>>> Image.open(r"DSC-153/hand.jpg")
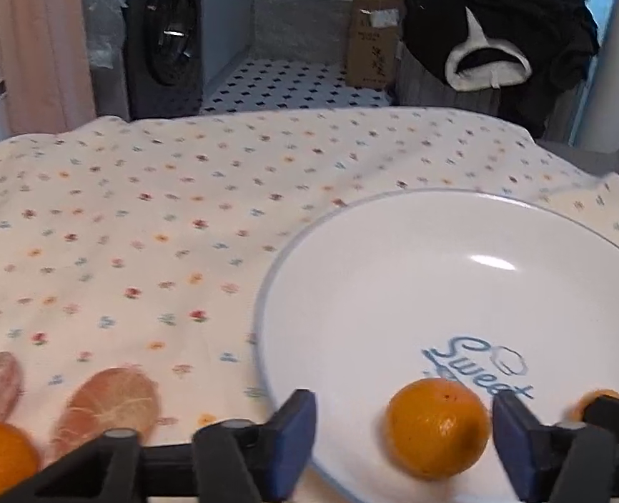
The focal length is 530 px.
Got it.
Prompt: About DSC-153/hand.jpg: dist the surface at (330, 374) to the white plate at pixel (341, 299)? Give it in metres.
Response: 0.043 m

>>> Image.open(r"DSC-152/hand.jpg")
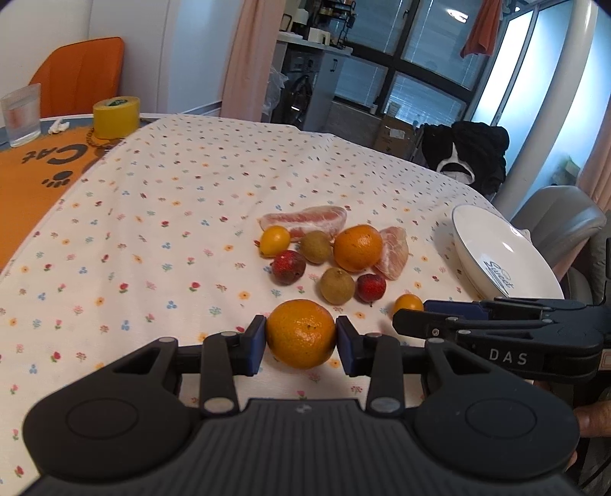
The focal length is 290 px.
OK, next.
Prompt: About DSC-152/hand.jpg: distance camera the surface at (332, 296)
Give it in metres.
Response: 0.210 m

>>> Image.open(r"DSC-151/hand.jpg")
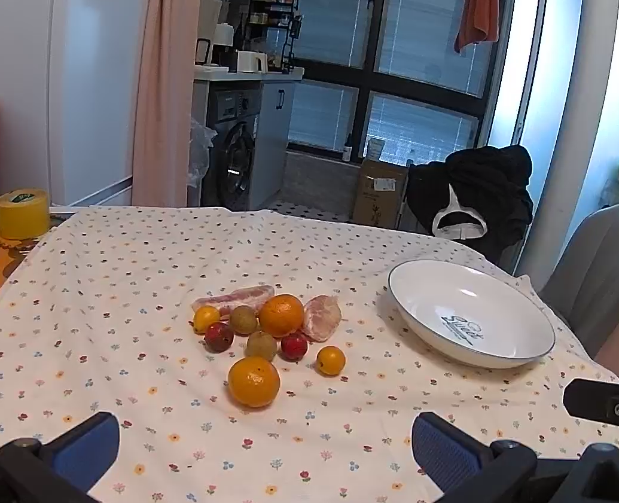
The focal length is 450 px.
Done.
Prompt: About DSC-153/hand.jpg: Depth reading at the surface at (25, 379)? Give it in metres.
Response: 0.234 m

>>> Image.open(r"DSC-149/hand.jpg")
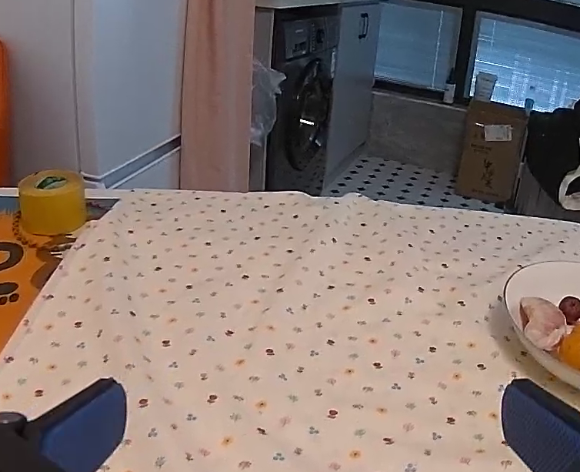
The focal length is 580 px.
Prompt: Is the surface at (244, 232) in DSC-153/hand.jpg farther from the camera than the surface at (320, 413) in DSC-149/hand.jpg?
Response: no

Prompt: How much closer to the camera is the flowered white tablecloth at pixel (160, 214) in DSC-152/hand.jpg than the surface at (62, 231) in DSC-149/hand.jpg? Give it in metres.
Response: 0.373 m

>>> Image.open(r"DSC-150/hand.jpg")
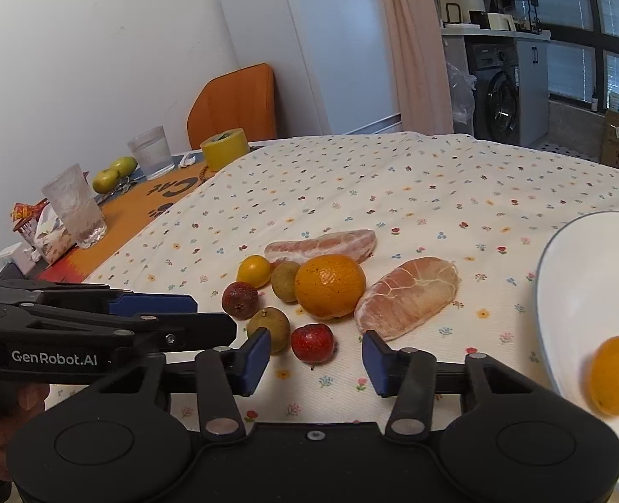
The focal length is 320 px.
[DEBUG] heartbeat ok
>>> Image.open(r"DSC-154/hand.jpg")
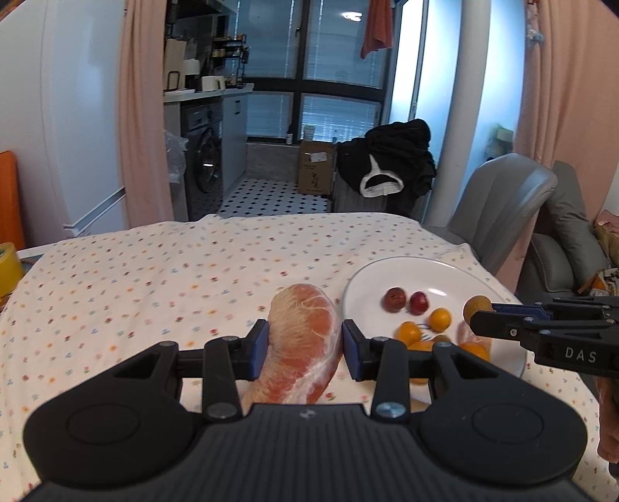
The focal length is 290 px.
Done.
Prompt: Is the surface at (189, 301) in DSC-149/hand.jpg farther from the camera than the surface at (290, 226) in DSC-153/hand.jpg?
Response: yes

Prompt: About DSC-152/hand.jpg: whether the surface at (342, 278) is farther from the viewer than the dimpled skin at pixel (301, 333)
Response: yes

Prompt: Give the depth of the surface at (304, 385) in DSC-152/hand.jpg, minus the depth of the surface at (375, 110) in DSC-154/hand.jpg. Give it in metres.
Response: -2.239 m

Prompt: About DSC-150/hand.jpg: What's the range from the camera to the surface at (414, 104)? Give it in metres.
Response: 1.050 m

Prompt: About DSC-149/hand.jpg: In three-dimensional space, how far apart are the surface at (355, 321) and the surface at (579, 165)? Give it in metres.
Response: 1.052 m

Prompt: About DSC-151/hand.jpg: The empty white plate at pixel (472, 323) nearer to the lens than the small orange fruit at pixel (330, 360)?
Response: no

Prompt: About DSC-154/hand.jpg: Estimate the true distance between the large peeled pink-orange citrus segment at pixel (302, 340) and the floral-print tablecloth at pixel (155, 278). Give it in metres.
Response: 0.267 m

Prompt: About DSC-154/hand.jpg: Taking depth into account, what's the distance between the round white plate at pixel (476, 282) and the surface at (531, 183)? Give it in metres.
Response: 0.774 m

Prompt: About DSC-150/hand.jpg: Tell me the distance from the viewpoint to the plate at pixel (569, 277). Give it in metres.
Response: 0.142 m

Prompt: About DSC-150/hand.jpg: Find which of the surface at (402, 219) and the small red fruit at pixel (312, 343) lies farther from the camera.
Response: the surface at (402, 219)

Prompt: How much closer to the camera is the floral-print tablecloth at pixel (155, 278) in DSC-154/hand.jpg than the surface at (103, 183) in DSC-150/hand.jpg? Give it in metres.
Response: 0.337 m

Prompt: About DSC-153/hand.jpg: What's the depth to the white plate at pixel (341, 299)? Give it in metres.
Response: 0.258 m

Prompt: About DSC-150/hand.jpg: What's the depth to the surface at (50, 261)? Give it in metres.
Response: 0.425 m

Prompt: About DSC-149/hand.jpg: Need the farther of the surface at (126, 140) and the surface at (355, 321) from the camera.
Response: the surface at (126, 140)

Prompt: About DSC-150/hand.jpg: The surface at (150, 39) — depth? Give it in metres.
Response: 0.950 m

